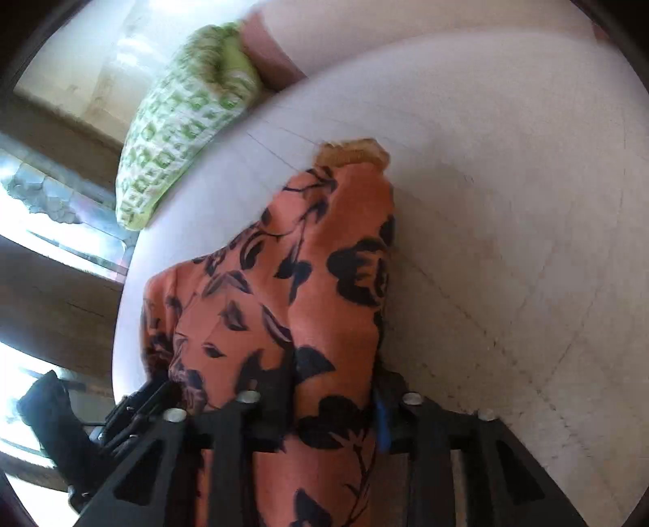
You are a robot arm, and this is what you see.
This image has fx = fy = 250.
The depth gap between the point at [517, 332] and the farther point at [152, 125] is 21.9 cm.
The distance from the camera to the point at [433, 364] is 12.4 cm.
The depth of the garment seen at [325, 292] is 10.5 cm.
The point at [529, 357] and the garment seen at [325, 292] sit about 11.6 cm from each other.
The point at [329, 282] has a depth from the camera of 10.7 cm.
The point at [529, 357] lies at roughly 9.6 cm from the camera.
Along the camera's viewing axis, the point at [334, 455] is 8.4 cm out.
